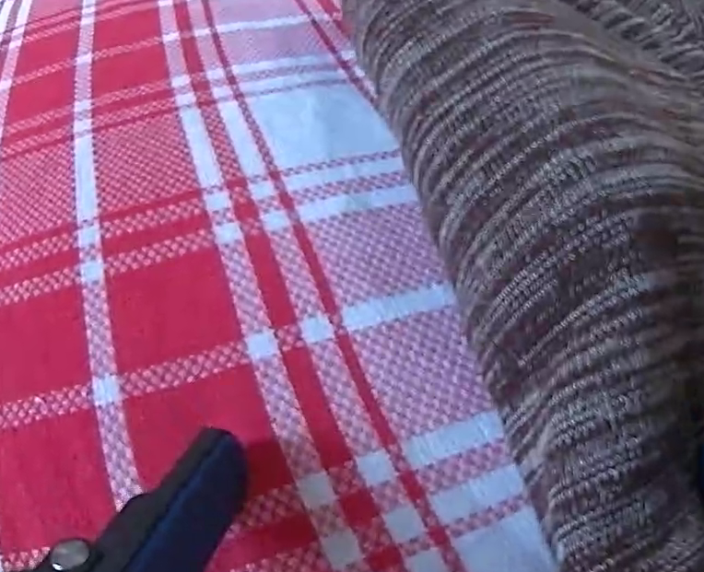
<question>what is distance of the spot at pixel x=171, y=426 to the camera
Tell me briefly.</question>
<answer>The spot at pixel x=171, y=426 lies at roughly 119 millimetres from the camera.</answer>
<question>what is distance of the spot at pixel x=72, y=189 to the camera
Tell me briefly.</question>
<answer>The spot at pixel x=72, y=189 lies at roughly 162 millimetres from the camera.</answer>
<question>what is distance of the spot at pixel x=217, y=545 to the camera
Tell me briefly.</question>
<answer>The spot at pixel x=217, y=545 lies at roughly 99 millimetres from the camera.</answer>
